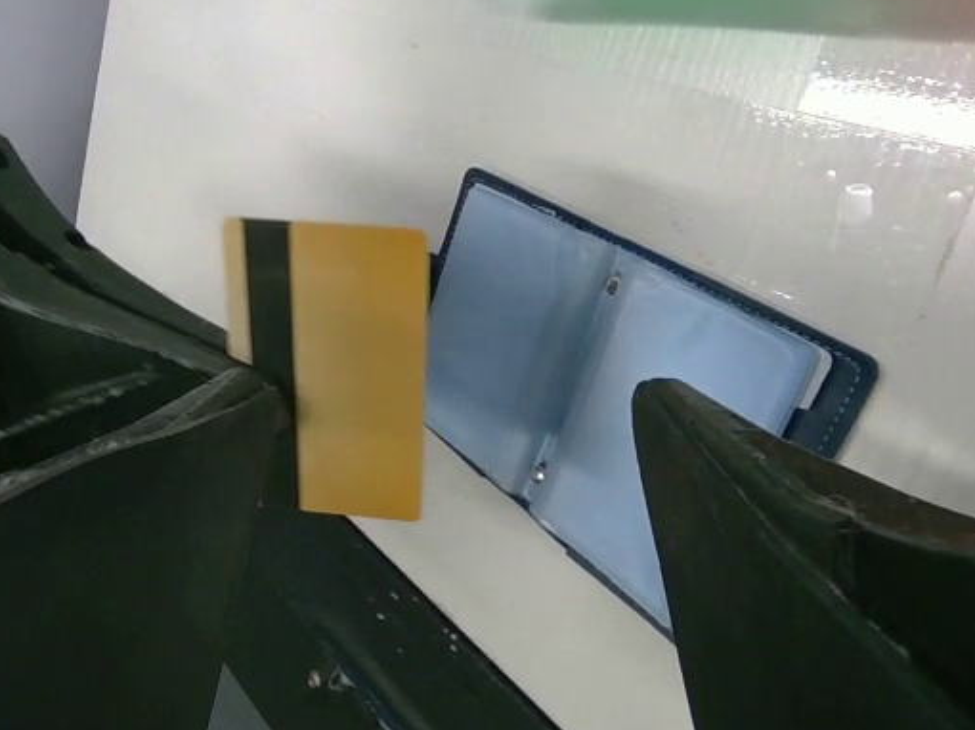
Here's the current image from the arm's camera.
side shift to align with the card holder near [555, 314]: Right: 3.3 cm.
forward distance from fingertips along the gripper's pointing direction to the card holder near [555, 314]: 7.8 cm.
